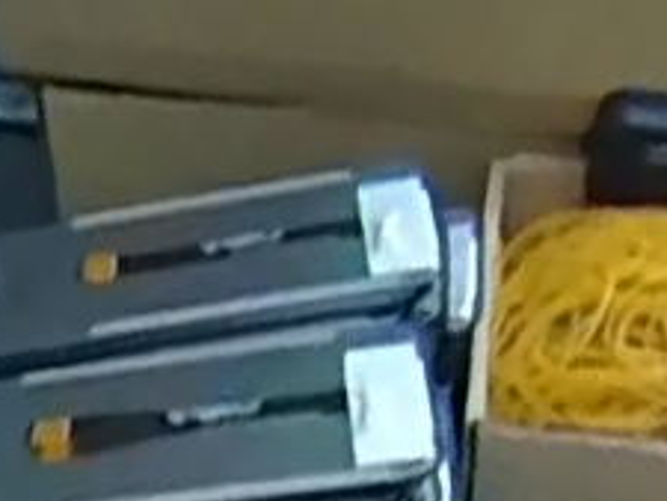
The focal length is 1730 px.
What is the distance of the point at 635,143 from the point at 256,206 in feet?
0.526

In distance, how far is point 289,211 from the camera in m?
0.584

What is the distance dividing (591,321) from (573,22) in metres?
0.154

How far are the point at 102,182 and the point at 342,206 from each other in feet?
0.671

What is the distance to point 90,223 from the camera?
598 millimetres

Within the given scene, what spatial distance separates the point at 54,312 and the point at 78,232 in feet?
0.150

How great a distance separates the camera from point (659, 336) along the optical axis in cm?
57.8

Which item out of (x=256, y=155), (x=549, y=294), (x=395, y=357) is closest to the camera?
(x=395, y=357)

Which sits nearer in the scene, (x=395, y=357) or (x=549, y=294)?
(x=395, y=357)

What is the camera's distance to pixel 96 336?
1.783 feet

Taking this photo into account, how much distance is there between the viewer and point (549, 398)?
58.1 cm

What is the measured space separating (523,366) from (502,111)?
0.472 ft

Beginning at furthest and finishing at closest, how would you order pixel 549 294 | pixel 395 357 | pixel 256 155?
pixel 256 155
pixel 549 294
pixel 395 357

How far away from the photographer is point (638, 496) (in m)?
0.556

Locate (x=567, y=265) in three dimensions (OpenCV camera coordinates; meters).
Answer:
(0.081, 0.005, 0.613)

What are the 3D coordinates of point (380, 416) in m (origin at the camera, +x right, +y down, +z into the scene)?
(0.013, 0.047, 0.498)

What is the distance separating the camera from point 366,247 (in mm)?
566

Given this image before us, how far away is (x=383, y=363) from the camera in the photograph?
1.686ft

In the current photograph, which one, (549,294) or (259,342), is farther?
(549,294)

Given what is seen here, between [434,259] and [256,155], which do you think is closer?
[434,259]

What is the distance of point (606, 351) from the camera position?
58.1 centimetres

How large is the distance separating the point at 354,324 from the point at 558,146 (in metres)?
0.203

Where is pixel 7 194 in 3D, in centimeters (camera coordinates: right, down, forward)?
(-17.3, -3.0, 90.7)
